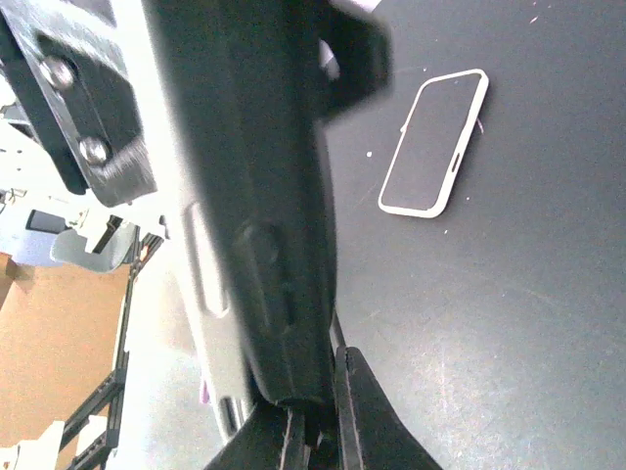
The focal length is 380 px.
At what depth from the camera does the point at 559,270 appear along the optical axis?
26.0 centimetres

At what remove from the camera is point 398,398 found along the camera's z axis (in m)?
0.315

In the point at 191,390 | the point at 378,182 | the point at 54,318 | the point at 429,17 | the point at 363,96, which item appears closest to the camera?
the point at 363,96

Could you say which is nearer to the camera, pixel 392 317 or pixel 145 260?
pixel 392 317

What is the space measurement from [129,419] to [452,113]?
725 millimetres

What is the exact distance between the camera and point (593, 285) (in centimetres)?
24.3

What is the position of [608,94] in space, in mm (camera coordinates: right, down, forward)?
(220, -104, 277)

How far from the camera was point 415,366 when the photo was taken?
314 millimetres

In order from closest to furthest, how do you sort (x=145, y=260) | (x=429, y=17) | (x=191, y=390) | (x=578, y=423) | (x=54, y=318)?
(x=578, y=423), (x=429, y=17), (x=191, y=390), (x=145, y=260), (x=54, y=318)

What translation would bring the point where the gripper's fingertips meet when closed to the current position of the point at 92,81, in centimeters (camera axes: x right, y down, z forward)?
(-6.3, -7.6, 1.0)

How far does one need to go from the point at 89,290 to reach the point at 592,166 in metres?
2.238

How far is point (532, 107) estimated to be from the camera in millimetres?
319

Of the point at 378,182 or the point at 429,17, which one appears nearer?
the point at 378,182

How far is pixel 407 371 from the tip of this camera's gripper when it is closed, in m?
0.249

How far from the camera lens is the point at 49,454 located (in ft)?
2.787

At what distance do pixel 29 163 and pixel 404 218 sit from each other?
38.0 cm

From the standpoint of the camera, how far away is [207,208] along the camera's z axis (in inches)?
1.86

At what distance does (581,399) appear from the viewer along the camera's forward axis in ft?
0.744

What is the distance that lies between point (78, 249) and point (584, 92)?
1766 mm

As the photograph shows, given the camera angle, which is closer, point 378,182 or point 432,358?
point 432,358

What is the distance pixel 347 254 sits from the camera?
0.424 m

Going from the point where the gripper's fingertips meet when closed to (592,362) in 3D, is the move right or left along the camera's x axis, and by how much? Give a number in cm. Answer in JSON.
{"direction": "right", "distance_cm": 16.9}

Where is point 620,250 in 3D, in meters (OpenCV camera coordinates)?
(0.196, 0.009, 0.239)

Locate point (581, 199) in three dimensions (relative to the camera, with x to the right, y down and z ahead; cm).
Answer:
(19.1, -2.6, 26.6)

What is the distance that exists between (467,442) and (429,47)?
1.339 feet

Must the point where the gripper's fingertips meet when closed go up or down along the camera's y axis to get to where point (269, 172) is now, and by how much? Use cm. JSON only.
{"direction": "up", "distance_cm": 4.1}

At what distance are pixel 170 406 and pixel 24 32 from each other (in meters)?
0.603
